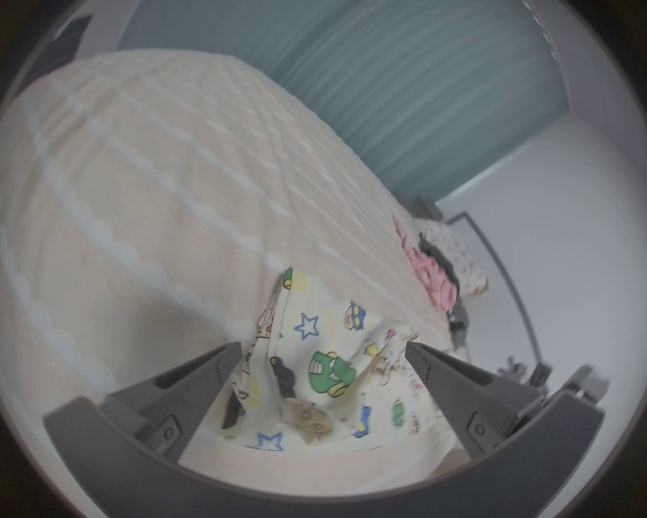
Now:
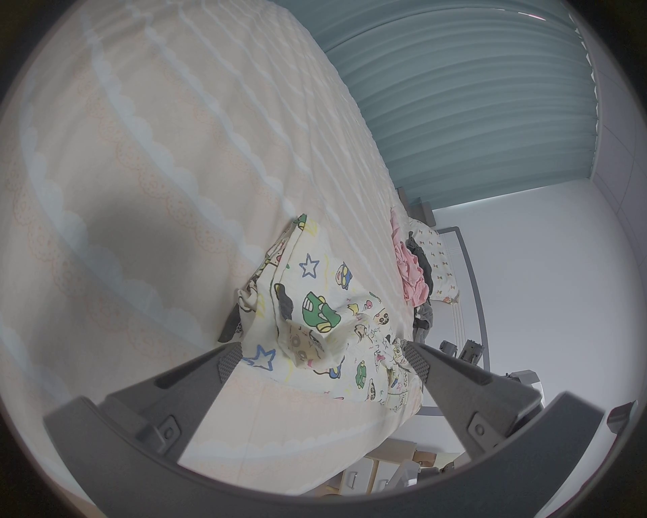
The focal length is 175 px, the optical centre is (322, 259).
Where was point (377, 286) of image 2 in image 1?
[398, 307]
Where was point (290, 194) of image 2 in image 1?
[272, 248]
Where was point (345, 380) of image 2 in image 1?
[378, 430]
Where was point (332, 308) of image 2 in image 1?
[346, 360]
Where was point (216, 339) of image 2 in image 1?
[220, 427]
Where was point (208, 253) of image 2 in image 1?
[192, 344]
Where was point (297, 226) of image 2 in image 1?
[283, 286]
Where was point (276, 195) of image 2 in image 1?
[256, 255]
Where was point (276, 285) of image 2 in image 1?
[272, 360]
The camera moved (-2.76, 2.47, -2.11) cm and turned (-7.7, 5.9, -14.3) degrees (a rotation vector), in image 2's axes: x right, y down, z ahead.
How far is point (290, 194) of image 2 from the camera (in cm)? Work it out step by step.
In image 1: (272, 248)
Lens distortion: small
Corrected for the turn = (272, 248) rotated by (7.7, -5.9, 14.3) degrees = (258, 208)
Disparity in x = 258 - 290 = -32 px
Pixels from centre = 258 - 322 = -64 px
Depth = (focal length * move right - pixels from centre * move ahead) / disparity = (175 * (-2.76) - (-64) * (-2.11)) / (-32) = (-483 - 135.04) / (-32) = -618.04 / (-32) = 19.3 cm
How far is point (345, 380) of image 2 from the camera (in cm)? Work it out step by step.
In image 1: (378, 430)
Lens distortion: too large to triangulate
Depth by eye ≈ 18.6 cm
